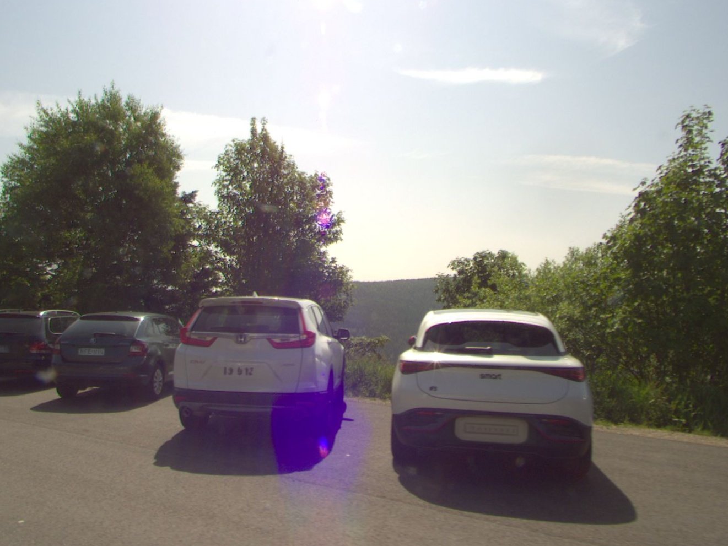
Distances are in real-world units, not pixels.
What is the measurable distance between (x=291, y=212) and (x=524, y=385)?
16.5 metres

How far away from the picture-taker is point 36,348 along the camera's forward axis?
9.52m

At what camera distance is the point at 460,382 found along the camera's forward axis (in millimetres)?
4808

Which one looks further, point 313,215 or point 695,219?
point 313,215

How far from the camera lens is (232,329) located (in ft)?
22.0

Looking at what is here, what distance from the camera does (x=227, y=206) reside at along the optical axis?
20380 mm

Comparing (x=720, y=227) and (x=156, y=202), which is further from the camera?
(x=156, y=202)

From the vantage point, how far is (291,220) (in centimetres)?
1888

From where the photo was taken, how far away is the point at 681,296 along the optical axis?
423 inches

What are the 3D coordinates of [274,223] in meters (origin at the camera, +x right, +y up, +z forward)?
(-3.27, 1.71, 19.37)

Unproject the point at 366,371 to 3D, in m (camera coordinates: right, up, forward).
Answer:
(0.04, -2.00, 11.39)

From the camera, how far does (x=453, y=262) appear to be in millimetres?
19269

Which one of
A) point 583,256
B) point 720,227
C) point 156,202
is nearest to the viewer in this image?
point 720,227

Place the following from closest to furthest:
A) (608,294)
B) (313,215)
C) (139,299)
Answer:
1. (608,294)
2. (139,299)
3. (313,215)

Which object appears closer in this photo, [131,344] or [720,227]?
[131,344]

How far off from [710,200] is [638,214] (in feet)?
3.96

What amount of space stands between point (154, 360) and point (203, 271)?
11369 mm

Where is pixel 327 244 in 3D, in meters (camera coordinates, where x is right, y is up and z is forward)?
(-1.42, 1.01, 20.49)

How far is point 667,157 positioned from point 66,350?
11.5 metres

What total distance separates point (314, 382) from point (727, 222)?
341 inches

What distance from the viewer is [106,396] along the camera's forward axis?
29.4 feet

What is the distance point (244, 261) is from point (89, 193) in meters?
5.71

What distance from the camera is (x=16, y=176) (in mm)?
19298
